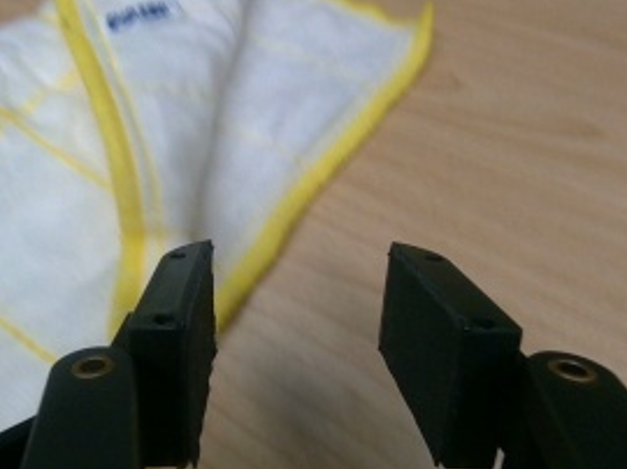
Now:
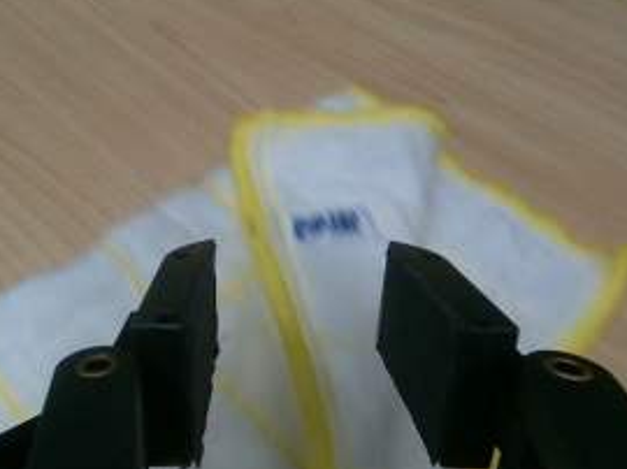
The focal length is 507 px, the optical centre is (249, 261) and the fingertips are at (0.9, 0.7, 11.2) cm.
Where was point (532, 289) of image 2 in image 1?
[350, 57]
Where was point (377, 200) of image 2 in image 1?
out of view
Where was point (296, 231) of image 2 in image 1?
[109, 25]
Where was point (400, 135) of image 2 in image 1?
out of view
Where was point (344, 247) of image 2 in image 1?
[155, 29]
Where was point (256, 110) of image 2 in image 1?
out of view
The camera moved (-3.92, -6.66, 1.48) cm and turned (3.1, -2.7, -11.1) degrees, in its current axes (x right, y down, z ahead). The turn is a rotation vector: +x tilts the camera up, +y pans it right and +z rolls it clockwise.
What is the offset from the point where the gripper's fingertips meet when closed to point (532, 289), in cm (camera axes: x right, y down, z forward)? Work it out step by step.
In image 1: (350, 57)
Lens distortion: small
With the camera's turn undone = (350, 57) rotated by (-3.1, 2.7, 11.1) degrees = (407, 111)
Parallax in y = 111 − 289 = -178 px
Pixels from centre = 111 − 261 = -150 px
Depth = (focal length × move down − pixels from centre × move ahead) / parallax = (507 × (-6.66) − (-150) × 1.48) / (-178) = (-3376.62 − (-222)) / (-178) = -3154.62 / (-178) = 17.7 cm
Right of the camera = (x − centre x) × depth / focal length = (532 − 249) × 17.7 / 507 = 9.9 cm
Down from the camera = (y − centre y) × depth / focal length = (289 − 261) × 17.7 / 507 = 1.0 cm
From the fingertips = (right, down, depth) − fingertips = (9.9, 1.0, 17.7) − (0.9, 0.7, 11.2) = (9.0, 0.3, 6.5) cm
Between the fingers? no
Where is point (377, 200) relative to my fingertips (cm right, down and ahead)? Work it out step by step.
In image 1: out of view, so can't triangulate
Estimated depth ≈ 18.7 cm
Right of the camera = (x − centre x) × depth / focal length = (377 − 249) × 18.7 / 507 = 4.7 cm
Down from the camera = (y − centre y) × depth / focal length = (200 − 261) × 18.7 / 507 = -2.2 cm
From the fingertips = (right, down, depth) − fingertips = (4.7, -2.2, 18.7) − (0.9, 0.7, 11.2) = (3.8, -2.9, 7.5) cm
Between the fingers? no
